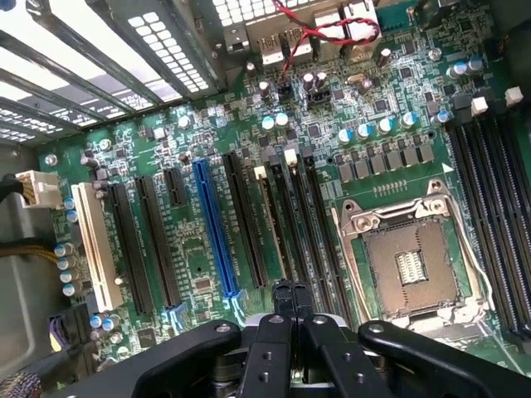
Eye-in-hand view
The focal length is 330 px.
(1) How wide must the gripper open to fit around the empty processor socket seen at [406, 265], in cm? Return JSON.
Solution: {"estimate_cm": 4.7}
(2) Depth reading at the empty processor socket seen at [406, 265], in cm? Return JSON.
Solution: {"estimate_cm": 20.7}
